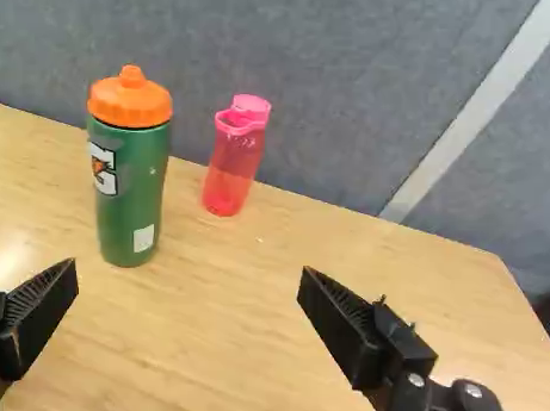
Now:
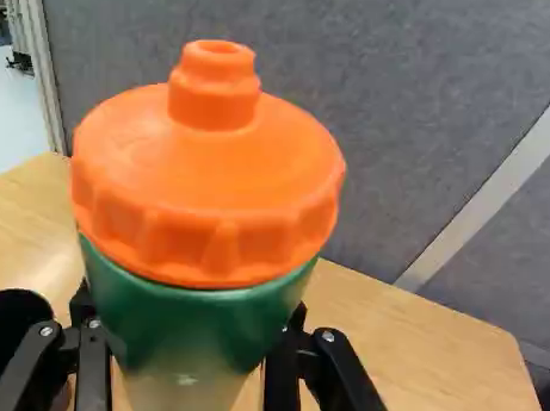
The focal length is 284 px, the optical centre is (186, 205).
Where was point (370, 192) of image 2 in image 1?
[356, 110]
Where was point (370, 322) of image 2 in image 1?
[363, 254]
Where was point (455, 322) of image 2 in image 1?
[443, 247]
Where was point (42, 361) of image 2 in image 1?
on the gripper
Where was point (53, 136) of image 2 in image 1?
out of view
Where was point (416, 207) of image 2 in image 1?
[406, 123]
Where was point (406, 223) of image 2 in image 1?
[393, 144]
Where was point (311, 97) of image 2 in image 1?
out of view
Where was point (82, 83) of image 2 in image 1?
out of view
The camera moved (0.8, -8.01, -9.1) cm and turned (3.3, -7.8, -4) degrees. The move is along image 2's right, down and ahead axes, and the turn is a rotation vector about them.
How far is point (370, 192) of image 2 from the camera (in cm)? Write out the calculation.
In image 1: (356, 110)
Lens distortion: small
With the camera's turn undone = (356, 110) rotated by (-3.3, 7.8, 4) degrees = (416, 134)
Parallax in y = 134 - 192 = -58 px
Pixels from centre = 134 - 205 = -71 px
Depth = (focal length × move down - pixels from centre × move ahead) / parallax = (284 × (-8.01) - (-71) × (-9.1)) / (-58) = (-2274.84 - 646.1) / (-58) = -2920.94 / (-58) = 50.4 cm
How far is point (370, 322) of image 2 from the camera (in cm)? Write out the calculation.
In image 1: (363, 254)
Lens distortion: small
With the camera's turn undone = (363, 254) rotated by (-3.3, 7.8, 4) degrees = (420, 292)
Parallax in x = 420 - 370 = 50 px
Pixels from centre = 420 - 186 = 234 px
Depth = (focal length × move right - pixels from centre × move ahead) / parallax = (284 × 0.8 - 234 × (-9.1)) / 50 = (227.2 - (-2129.4)) / 50 = 2356.6 / 50 = 47.1 cm
